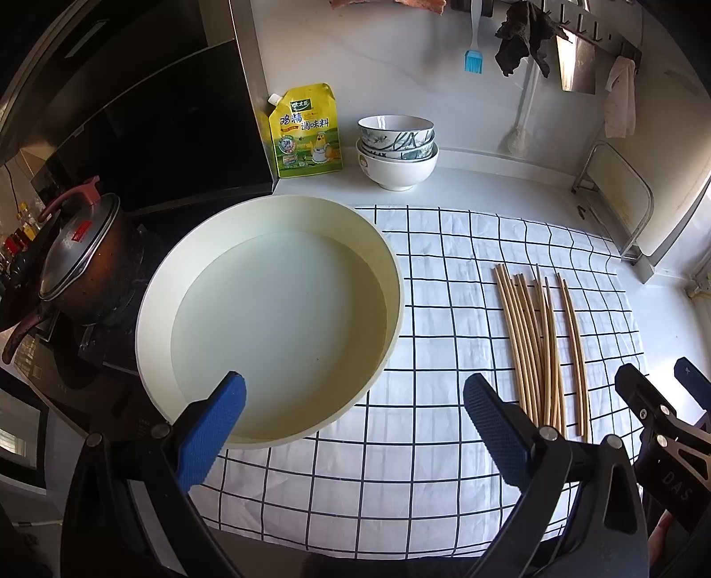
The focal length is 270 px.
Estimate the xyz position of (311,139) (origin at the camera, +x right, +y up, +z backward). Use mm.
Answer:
(-79, 289, -432)

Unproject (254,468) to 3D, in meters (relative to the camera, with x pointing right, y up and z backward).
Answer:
(-0.101, -0.170, -0.220)

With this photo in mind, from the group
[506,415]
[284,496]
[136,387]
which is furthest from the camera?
[136,387]

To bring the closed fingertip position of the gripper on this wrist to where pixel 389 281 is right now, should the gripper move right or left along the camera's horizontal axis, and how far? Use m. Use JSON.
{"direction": "right", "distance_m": 0.035}

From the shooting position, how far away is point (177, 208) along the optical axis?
46.9 cm

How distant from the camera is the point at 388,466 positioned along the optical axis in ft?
0.729

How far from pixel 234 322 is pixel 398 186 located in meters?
0.331

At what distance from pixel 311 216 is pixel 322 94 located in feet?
0.839

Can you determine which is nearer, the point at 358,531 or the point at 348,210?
the point at 358,531

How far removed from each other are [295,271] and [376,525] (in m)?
0.292

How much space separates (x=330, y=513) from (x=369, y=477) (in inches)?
2.12

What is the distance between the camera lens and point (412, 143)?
0.333m

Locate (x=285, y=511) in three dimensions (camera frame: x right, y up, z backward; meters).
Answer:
(-0.067, -0.205, -0.197)

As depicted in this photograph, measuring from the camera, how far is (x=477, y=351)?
0.279 meters

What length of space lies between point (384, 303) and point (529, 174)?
468 mm

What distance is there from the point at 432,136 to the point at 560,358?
1.176ft

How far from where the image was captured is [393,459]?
8.88 inches

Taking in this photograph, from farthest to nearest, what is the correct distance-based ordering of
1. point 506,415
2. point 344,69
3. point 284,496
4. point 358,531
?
1. point 344,69
2. point 284,496
3. point 358,531
4. point 506,415

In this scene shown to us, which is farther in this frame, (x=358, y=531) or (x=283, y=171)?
(x=283, y=171)

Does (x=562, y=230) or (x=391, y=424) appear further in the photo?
(x=562, y=230)

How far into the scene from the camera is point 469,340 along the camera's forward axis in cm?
28.6

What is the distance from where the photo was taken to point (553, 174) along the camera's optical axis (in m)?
0.437

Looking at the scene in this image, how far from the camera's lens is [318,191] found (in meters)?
0.450

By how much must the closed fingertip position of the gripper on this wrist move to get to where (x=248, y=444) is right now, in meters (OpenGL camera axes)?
(-0.078, -0.072, -0.037)

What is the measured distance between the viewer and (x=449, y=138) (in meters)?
0.437

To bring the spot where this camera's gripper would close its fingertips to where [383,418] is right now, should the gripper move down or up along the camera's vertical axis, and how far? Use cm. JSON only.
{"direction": "down", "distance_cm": 8.3}

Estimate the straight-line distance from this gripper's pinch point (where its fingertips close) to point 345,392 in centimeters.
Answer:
12.4
